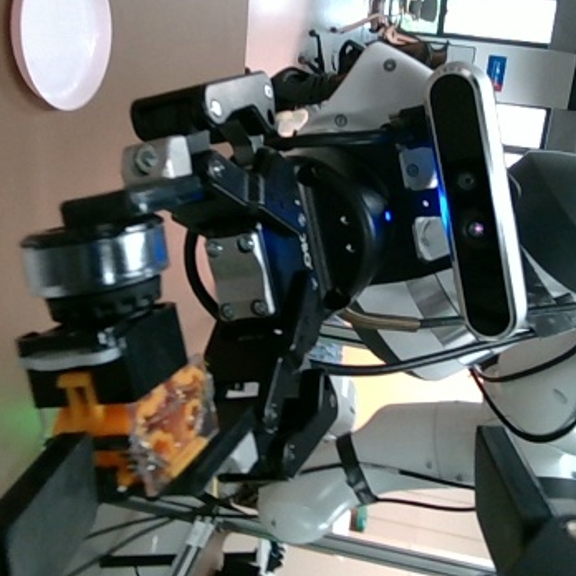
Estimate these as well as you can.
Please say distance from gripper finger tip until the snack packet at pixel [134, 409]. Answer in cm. 4.8 cm
